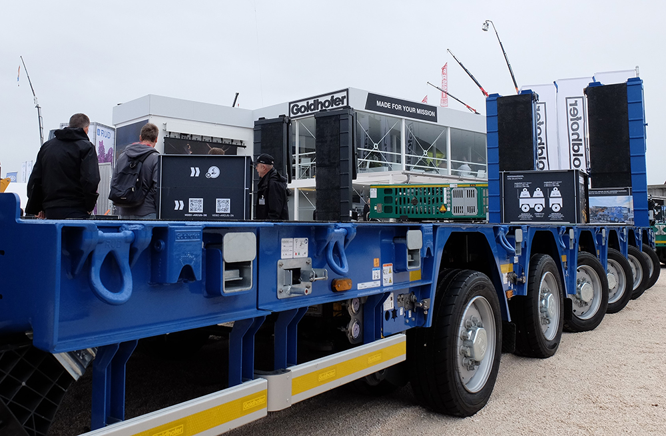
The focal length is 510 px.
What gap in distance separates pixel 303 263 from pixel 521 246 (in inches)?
113

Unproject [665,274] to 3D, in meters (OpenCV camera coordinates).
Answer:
(9.97, 1.69, 15.41)

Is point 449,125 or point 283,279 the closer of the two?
point 283,279

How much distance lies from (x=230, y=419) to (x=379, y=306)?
1.25 m

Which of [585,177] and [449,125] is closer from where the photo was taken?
[585,177]

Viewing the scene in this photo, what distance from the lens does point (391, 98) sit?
21.8m

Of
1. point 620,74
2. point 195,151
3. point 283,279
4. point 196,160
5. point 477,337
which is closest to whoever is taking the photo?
point 283,279

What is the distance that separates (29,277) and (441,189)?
24.3ft

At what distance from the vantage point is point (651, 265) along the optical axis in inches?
408

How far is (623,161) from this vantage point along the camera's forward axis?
10000mm

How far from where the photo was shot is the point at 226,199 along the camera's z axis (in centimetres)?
460

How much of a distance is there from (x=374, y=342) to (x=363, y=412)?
3.08 ft

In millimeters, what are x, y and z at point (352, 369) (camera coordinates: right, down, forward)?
(103, 789, 2686)

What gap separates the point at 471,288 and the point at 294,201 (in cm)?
1801

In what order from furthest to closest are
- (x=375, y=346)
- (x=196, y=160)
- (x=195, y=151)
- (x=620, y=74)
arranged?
(x=195, y=151) > (x=620, y=74) > (x=196, y=160) > (x=375, y=346)

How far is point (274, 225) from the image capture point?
2.14 m

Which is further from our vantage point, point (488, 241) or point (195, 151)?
point (195, 151)

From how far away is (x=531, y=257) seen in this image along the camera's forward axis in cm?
509

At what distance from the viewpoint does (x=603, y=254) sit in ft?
24.0

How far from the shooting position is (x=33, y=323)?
1468 mm

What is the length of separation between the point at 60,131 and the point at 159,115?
17.3 m

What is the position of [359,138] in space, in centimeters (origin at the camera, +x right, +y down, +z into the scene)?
(118, -347, 2241)

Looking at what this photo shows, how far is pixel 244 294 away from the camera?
205cm
